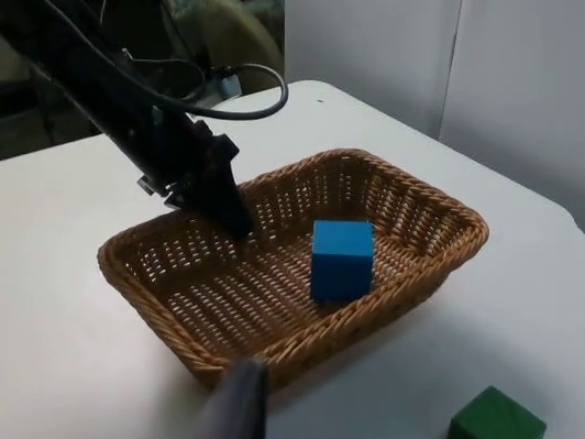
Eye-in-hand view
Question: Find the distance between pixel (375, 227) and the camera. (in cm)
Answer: About 70.2 cm from the camera.

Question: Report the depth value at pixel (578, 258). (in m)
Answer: 0.740 m.

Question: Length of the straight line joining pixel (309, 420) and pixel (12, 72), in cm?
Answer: The distance is about 235.1 cm.

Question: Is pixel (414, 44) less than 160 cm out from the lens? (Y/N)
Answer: Y.

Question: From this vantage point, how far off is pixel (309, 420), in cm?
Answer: Its depth is about 54.3 cm.

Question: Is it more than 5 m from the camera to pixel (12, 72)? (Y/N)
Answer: N.

